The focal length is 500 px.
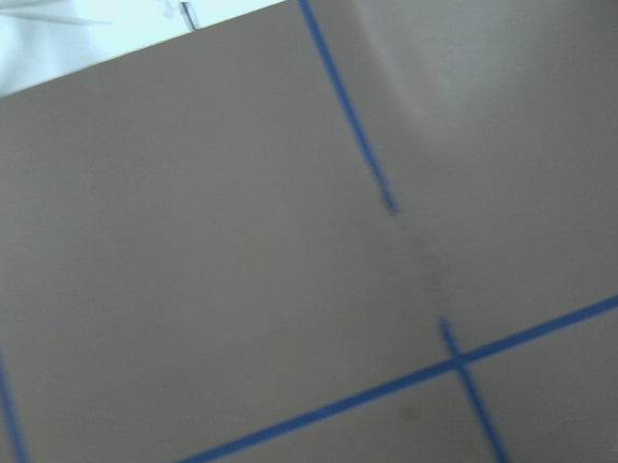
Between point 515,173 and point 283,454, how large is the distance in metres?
0.338

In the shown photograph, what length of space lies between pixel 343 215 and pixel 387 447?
212 mm

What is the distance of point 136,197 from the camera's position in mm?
492

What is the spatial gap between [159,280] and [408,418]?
0.855ft

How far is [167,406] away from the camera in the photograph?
449 millimetres

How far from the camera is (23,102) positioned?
0.521m

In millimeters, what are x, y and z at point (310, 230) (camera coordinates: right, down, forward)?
(1, -1, 475)

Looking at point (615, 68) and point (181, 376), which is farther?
point (615, 68)

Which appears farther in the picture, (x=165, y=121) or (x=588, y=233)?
(x=165, y=121)

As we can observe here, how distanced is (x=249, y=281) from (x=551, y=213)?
0.292 meters

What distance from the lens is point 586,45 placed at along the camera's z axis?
50.0 centimetres

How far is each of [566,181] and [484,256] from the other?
10.9 cm

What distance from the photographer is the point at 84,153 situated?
0.504 metres

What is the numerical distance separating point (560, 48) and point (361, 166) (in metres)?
0.237

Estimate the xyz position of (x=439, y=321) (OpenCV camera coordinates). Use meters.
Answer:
(0.119, 0.082, 0.450)

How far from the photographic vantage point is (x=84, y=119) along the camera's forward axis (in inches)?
20.16

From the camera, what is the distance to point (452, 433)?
1.407 feet

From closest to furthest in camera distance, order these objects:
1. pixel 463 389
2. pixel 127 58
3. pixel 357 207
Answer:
pixel 463 389 < pixel 357 207 < pixel 127 58

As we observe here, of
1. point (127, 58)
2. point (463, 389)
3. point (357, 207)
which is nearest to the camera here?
point (463, 389)

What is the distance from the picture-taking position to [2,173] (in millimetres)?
504

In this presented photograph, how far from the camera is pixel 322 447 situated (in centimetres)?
43.3

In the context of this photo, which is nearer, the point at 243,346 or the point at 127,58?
the point at 243,346

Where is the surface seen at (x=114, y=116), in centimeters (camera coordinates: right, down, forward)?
(-19.7, -11.7, 51.1)
